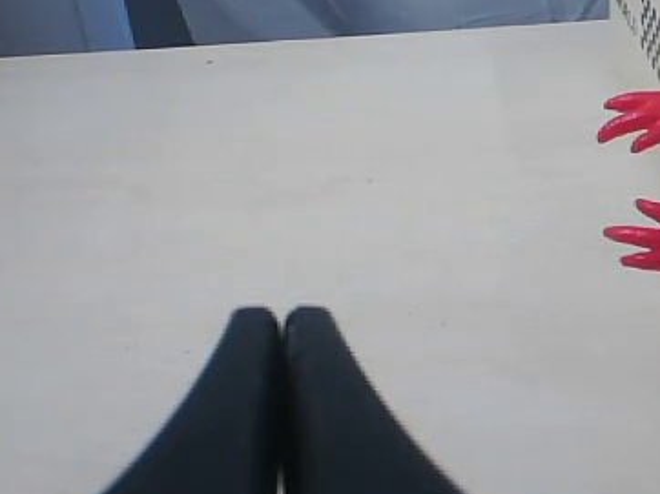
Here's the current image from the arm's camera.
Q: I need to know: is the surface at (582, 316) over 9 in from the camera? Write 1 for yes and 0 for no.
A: 1
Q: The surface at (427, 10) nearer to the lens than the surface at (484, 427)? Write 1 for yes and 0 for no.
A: 0
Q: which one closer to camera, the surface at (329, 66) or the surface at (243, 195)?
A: the surface at (243, 195)
